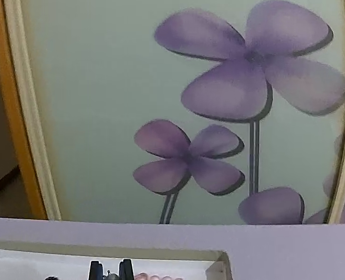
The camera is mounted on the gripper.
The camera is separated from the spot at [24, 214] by 175.5 centimetres.
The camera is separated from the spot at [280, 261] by 31.4 centimetres.
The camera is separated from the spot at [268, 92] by 65.1 centimetres.
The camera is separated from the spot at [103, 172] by 73.4 centimetres.
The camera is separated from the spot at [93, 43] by 62.8 centimetres.
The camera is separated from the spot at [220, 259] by 29.5 centimetres.
